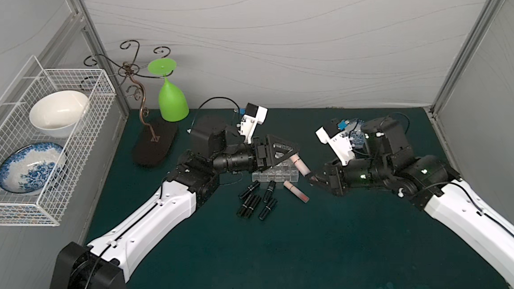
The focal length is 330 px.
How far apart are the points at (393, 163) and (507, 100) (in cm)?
57.6
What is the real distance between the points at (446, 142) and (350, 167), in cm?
76.0
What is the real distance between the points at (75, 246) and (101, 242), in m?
0.03
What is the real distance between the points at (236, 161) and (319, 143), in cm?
17.4
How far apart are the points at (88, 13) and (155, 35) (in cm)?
19.0
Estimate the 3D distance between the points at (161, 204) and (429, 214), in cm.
43.3
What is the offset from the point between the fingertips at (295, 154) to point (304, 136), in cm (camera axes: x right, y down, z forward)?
1.5, -4.0, -4.8
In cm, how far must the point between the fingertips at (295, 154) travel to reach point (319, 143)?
7.0
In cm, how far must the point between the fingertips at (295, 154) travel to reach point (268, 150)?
8.7
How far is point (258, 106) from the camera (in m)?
0.71
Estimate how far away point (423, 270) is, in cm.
88.1
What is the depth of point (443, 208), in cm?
49.4
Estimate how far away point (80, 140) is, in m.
0.67
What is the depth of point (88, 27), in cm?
96.8
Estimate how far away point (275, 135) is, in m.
0.67
